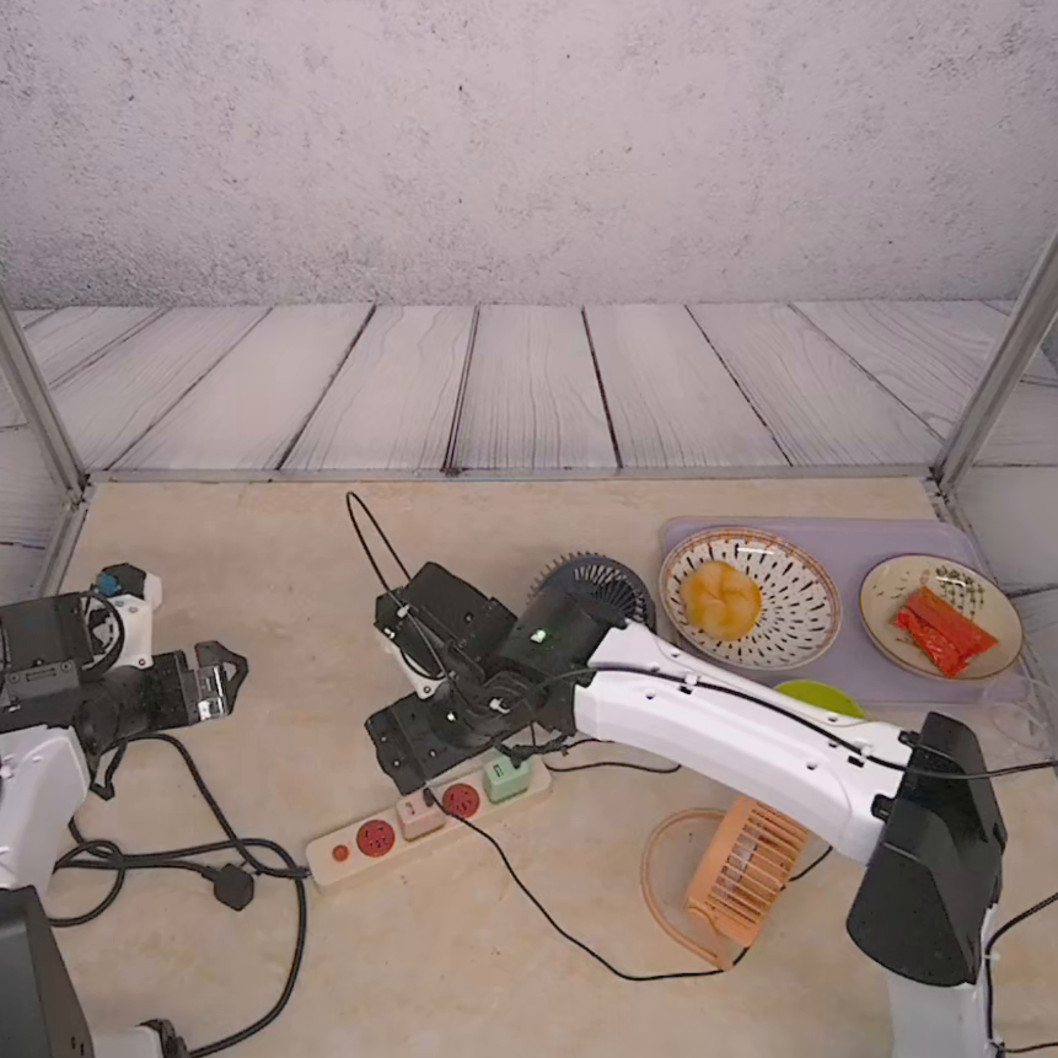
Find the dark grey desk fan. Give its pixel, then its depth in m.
(613, 589), 0.970 m
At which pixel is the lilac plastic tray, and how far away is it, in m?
(854, 548), 1.120 m
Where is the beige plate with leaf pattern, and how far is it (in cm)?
(943, 616), 106.0 cm
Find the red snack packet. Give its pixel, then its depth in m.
(925, 622), 1.042 m
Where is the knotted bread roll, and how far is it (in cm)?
(721, 600), 105.4 cm
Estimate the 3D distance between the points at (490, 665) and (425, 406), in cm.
67.1
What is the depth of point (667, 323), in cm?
109.4
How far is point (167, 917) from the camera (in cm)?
86.9
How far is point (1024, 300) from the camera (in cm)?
106.3
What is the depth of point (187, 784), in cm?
94.5
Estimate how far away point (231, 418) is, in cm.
120.8
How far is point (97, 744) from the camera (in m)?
0.66
